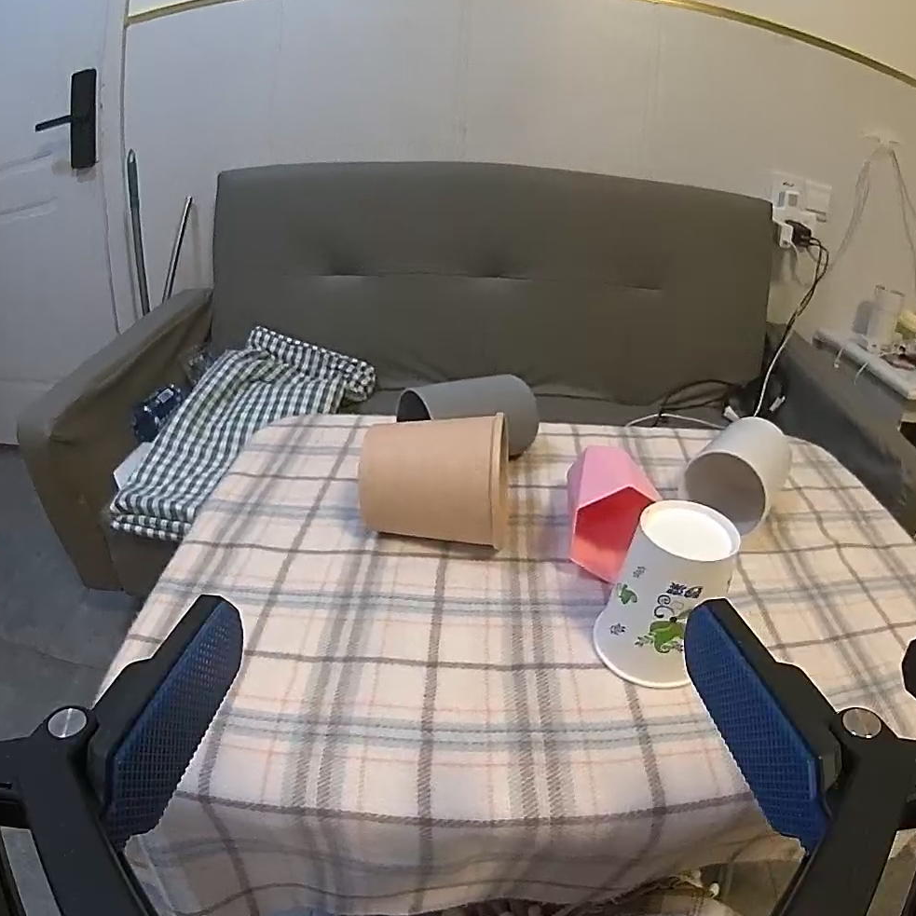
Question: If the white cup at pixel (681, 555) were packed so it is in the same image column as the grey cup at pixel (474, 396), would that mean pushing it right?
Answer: no

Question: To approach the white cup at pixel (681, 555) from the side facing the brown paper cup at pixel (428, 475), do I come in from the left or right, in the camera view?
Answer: left

